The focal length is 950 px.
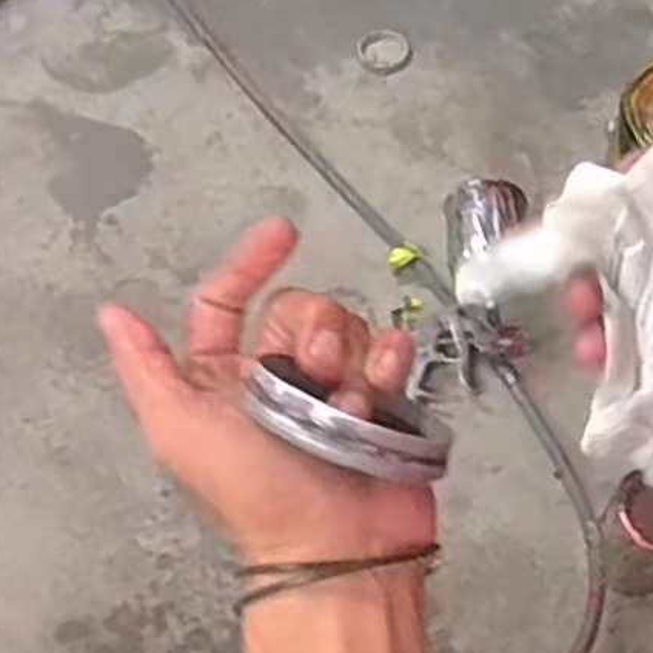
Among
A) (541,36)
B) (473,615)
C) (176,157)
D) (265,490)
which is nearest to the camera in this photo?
(265,490)

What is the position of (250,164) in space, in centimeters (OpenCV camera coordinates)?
(-8.4, -18.0, 106.8)

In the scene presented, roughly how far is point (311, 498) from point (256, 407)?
0.035 m

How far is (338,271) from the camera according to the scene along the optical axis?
994 millimetres

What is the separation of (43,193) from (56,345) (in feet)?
0.643

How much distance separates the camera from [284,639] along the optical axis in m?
0.295

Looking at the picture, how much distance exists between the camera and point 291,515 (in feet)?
1.005

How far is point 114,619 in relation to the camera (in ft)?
2.592

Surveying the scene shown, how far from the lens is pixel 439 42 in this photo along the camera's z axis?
1170 mm

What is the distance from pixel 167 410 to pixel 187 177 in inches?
29.87

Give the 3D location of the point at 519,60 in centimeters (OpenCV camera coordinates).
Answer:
(23.7, -32.6, 116.0)

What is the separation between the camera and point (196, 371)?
1.208ft

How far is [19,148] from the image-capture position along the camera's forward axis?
3.540 feet

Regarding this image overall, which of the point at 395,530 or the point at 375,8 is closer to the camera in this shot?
the point at 395,530

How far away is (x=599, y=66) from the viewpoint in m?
1.151

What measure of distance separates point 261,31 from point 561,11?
15.13 inches

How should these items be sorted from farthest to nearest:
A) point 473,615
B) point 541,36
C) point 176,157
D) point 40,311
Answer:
point 541,36
point 176,157
point 40,311
point 473,615

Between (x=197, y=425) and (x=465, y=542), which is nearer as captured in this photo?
(x=197, y=425)

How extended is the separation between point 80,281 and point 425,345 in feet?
1.164

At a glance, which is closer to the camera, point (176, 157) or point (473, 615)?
point (473, 615)

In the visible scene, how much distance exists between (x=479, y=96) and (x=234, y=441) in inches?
34.89

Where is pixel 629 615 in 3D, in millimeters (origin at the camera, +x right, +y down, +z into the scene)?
(255, 244, 781)

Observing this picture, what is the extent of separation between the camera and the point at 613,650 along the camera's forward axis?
75.7 centimetres
